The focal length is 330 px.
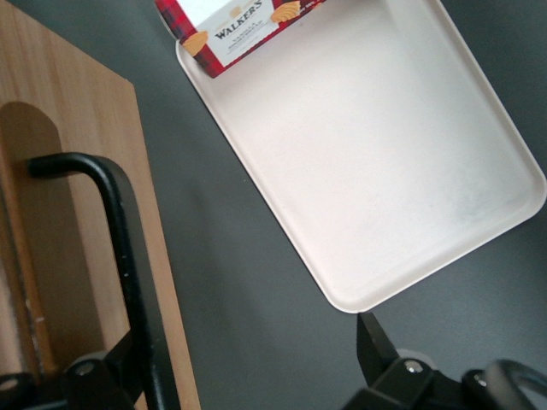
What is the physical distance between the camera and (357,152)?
0.370 m

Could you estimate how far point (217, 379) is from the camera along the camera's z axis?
0.407 m

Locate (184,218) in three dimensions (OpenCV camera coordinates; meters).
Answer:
(-0.112, 0.016, 0.394)

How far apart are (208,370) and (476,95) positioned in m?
0.448

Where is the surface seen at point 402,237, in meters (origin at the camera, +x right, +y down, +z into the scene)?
(0.141, 0.036, 0.373)

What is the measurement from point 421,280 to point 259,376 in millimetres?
226

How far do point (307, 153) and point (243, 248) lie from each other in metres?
0.135

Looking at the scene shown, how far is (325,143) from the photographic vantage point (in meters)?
0.372

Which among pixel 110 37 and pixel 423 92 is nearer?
pixel 423 92

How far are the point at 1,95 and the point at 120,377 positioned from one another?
4.50 inches

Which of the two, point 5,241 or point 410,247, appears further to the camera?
point 410,247

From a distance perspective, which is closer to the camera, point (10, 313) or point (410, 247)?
point (10, 313)

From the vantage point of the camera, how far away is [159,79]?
38.3 cm

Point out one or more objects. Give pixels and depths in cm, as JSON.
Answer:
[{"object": "handle", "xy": [120, 257], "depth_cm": 11.6}]

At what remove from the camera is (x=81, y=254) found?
0.146 metres

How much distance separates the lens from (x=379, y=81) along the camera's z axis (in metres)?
0.362

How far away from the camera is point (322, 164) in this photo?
0.374 metres

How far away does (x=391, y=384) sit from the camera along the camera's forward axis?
0.289ft
